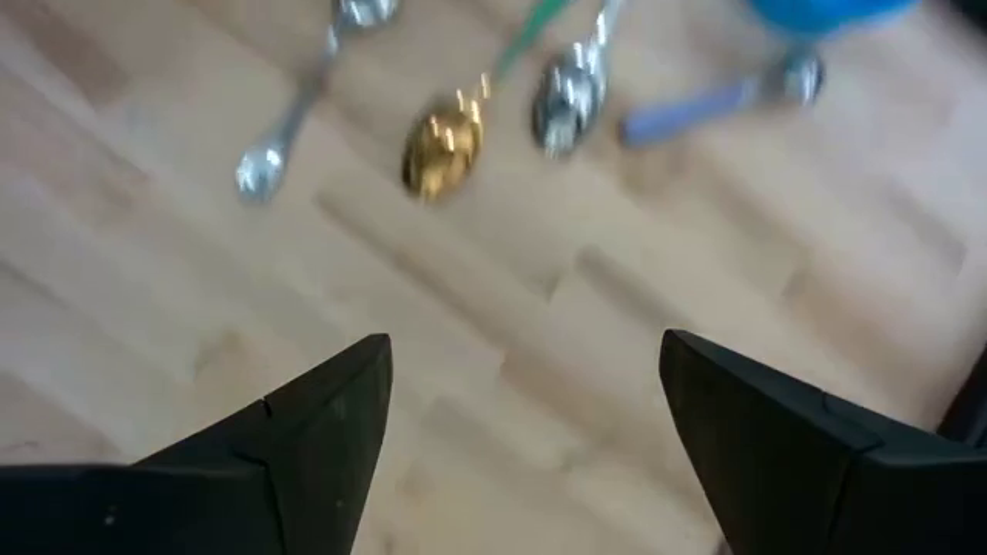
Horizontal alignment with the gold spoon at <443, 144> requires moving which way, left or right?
left

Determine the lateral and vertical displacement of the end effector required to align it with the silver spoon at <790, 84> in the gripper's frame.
200 mm to the right, 59 mm up

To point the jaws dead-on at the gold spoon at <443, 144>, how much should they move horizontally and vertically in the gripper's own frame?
43 mm to the left, 22 mm up

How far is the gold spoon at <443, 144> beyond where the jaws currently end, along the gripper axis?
236 mm

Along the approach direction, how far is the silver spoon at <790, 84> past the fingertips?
280 mm

